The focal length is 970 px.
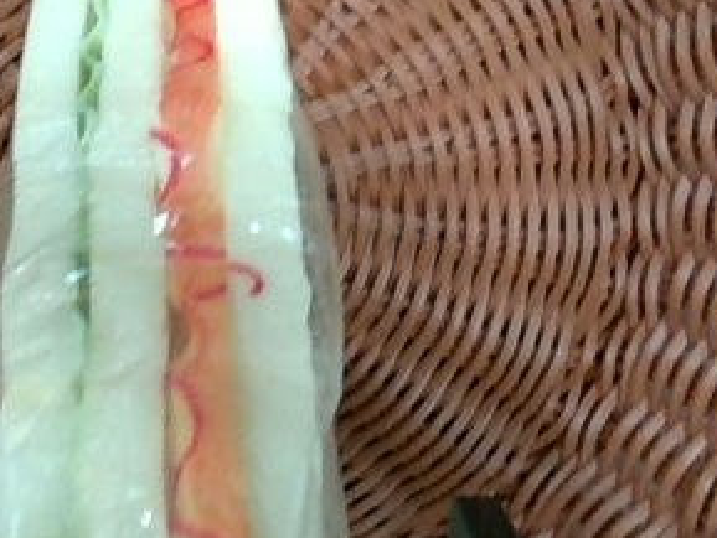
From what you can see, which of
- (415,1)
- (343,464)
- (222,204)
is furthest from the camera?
(343,464)

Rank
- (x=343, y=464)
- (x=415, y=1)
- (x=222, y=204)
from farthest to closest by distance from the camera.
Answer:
(x=343, y=464)
(x=415, y=1)
(x=222, y=204)

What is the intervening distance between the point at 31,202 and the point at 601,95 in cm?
13.6

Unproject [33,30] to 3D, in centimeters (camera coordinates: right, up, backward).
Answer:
(-5.8, 4.3, -16.5)

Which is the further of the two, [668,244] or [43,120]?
[668,244]

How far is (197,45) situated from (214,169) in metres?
0.024

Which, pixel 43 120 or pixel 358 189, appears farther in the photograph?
pixel 358 189

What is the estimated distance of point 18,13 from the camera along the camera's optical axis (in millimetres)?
212

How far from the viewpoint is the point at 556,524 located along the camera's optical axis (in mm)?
238

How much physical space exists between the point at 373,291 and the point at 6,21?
0.352ft

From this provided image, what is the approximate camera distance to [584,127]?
225 mm

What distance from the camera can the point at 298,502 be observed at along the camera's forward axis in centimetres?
13.7

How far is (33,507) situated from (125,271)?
1.40 inches

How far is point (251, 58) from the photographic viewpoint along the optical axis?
6.23 inches

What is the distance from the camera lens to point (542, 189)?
0.754 ft

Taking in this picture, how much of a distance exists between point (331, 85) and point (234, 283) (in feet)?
0.293

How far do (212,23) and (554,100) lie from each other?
3.65 inches

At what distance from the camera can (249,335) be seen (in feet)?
0.464

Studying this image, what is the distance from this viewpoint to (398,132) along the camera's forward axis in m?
0.225

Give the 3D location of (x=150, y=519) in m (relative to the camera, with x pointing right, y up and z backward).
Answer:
(-0.028, -0.034, -0.129)

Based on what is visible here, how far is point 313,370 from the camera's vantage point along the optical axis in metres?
0.143

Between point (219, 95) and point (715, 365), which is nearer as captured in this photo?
point (219, 95)

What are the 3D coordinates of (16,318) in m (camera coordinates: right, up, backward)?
(-0.051, -0.007, -0.140)
